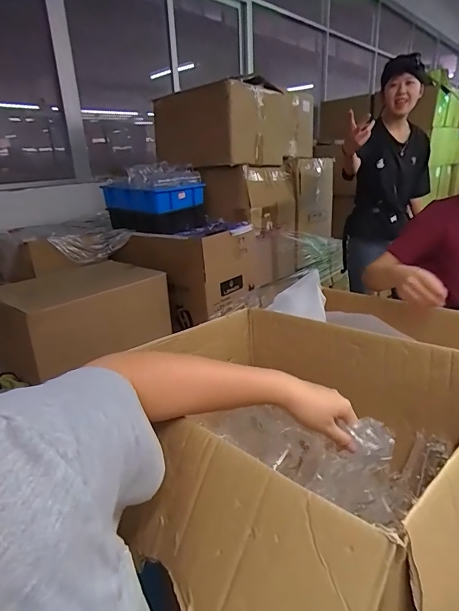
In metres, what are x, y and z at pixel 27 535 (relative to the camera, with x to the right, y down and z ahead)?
(-0.092, 0.105, 0.178)

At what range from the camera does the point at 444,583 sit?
0.34 metres

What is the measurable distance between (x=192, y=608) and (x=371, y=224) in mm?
1844

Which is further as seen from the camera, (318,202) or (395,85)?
(318,202)

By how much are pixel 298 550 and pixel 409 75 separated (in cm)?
179.8

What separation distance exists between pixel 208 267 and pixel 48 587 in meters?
1.30

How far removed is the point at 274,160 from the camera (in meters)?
2.14

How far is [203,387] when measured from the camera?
453 millimetres

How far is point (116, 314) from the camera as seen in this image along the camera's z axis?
48.64 inches

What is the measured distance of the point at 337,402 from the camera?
50.2 centimetres

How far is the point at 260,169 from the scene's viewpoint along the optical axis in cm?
189.2

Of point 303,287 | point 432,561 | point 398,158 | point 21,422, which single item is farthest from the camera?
point 398,158

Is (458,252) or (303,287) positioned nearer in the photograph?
(303,287)

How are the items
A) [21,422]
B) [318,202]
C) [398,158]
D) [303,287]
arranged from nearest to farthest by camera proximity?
1. [21,422]
2. [303,287]
3. [398,158]
4. [318,202]

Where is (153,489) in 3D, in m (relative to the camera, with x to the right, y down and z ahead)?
(-0.075, 0.183, 0.388)

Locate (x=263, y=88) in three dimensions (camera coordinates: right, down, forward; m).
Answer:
(0.148, -0.947, 1.701)

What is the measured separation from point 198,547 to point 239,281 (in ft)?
4.13

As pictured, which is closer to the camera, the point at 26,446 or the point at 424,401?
the point at 26,446

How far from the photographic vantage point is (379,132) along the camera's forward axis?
174.0cm

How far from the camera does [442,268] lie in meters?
1.27

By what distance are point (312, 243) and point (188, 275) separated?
840 mm

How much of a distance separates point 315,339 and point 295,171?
1.35 meters

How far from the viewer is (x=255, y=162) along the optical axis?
65.77 inches
